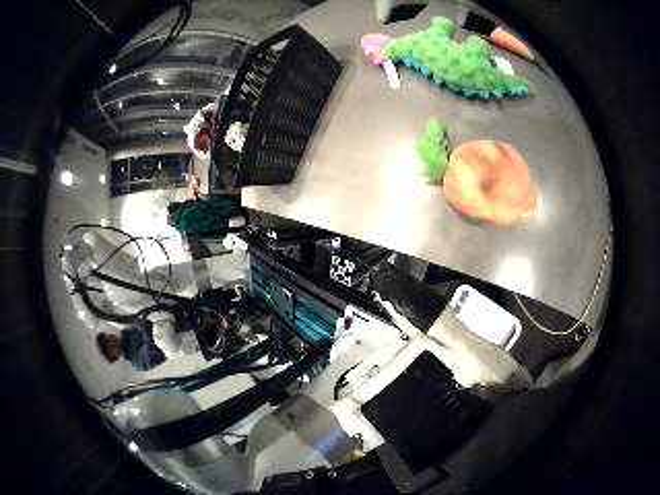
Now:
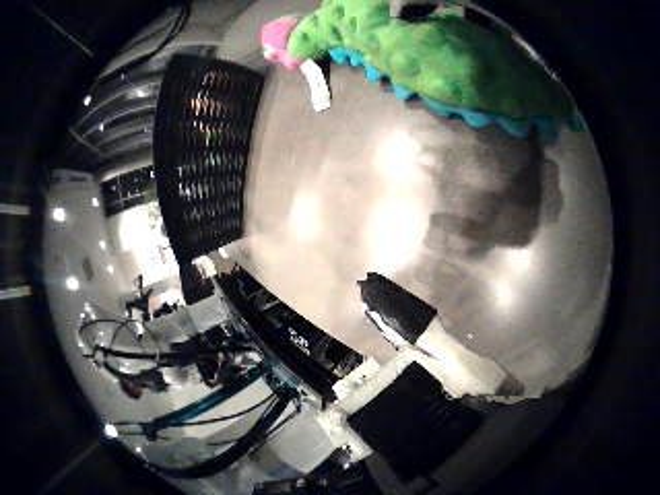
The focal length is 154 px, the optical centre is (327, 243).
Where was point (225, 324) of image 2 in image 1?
[239, 285]
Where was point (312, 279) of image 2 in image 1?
[374, 190]
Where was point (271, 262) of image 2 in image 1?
[327, 192]
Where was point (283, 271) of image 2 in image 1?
[342, 194]
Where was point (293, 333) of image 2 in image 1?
[337, 262]
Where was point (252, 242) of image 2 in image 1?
[306, 181]
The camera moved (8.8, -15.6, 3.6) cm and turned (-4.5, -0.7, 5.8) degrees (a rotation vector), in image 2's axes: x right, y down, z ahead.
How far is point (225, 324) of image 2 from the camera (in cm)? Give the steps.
Same point in image 1: (239, 285)
Lens distortion: too large to triangulate
Estimated depth: about 46.1 cm
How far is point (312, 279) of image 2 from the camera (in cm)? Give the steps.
Same point in image 1: (374, 190)
Lens distortion: small
Without the rotation = (374, 190) rotated by (4.5, 0.7, -5.8) degrees = (371, 171)
Parallax in y = 171 - 279 = -108 px
Pixels from centre = 171 - 243 = -72 px
Depth = (focal length * move down - pixels from centre * move ahead) / parallax = (154 * (-15.6) - (-72) * 3.6) / (-108) = (-2402.4 - (-259.2)) / (-108) = -2143.2 / (-108) = 19.8 cm
